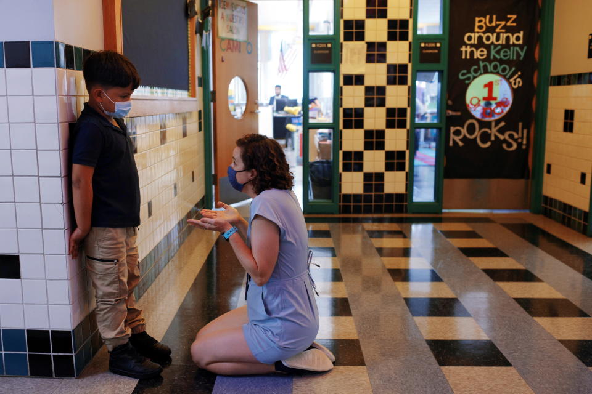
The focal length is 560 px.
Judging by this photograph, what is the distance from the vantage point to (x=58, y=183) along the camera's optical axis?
2.26m

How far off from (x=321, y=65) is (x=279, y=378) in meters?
3.91

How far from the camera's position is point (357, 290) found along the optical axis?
3529 millimetres

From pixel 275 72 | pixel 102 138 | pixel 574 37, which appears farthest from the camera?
pixel 275 72

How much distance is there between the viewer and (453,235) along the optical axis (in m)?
4.93

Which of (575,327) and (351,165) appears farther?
(351,165)

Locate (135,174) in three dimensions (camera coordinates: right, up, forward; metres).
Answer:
(-0.70, 0.10, 2.46)

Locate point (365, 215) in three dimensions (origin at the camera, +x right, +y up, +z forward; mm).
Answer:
(717, -188, 5828)

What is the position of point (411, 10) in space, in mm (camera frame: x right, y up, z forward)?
(1143, 1854, 5605)

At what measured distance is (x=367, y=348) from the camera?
8.95 ft

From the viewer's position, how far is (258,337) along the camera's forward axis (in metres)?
2.34

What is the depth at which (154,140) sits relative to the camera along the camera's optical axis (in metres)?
3.72

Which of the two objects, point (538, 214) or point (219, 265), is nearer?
point (219, 265)

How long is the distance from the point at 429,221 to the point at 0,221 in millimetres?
4030

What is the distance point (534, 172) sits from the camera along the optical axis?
19.2 feet

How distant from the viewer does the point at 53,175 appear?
2.25 m

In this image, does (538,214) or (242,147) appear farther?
(538,214)

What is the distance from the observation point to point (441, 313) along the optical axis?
3.16 meters

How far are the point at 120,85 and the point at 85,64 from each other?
16 centimetres

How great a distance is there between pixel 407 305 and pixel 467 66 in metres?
3.38

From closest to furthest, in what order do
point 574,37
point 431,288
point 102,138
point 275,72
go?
point 102,138, point 431,288, point 574,37, point 275,72

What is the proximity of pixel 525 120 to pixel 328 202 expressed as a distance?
7.24 feet

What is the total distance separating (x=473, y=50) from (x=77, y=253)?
4.72 metres
